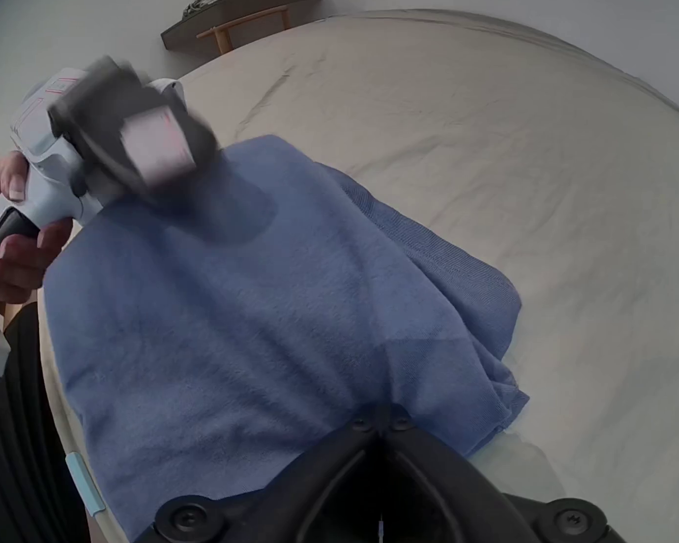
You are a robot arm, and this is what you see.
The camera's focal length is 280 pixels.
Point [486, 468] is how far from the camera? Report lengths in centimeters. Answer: Roughly 8.7 centimeters.
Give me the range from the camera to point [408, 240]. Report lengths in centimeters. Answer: Roughly 15.2 centimeters.
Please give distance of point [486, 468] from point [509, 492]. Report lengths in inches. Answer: Roughly 0.7 inches.
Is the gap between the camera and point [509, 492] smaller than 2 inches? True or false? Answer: False.
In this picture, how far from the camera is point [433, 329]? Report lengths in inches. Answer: Roughly 4.4 inches.
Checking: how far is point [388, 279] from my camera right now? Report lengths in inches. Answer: Roughly 5.0 inches.
